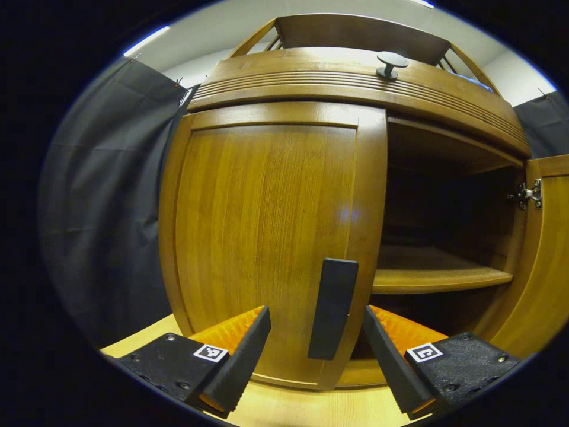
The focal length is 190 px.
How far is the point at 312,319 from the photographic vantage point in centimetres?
18.9

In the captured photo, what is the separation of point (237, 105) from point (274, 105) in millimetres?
58

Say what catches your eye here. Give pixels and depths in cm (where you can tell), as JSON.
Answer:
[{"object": "wooden shoe cabinet", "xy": [355, 89], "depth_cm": 17.2}, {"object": "black knob", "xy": [391, 62]}, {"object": "shelf", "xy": [432, 276], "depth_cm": 17.5}]

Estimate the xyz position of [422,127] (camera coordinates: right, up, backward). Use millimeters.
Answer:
(165, 125, -166)

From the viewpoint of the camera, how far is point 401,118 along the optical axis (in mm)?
172

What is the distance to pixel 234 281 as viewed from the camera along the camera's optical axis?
20.8 centimetres

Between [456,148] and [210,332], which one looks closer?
[210,332]

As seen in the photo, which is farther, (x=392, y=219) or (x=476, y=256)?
(x=392, y=219)

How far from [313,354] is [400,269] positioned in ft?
0.56

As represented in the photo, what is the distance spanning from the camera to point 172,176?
225 millimetres

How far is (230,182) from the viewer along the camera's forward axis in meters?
0.21

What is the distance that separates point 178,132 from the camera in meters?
0.23

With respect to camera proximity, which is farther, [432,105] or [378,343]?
[432,105]

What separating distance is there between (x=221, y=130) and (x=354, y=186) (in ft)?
0.59

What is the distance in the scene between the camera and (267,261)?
199mm

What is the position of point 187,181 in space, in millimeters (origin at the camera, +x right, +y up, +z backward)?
(-127, 46, -221)

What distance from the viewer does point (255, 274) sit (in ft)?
0.66

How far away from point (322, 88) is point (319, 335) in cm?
31.7
